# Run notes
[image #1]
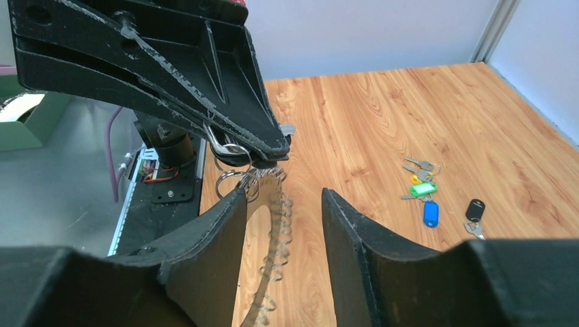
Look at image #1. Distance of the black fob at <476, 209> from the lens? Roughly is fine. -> 0.47m
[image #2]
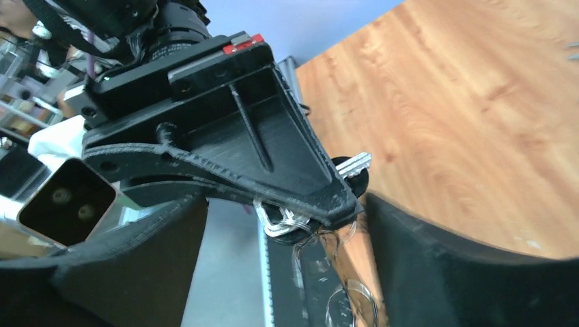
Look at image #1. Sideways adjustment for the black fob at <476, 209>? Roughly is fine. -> 0.31m right
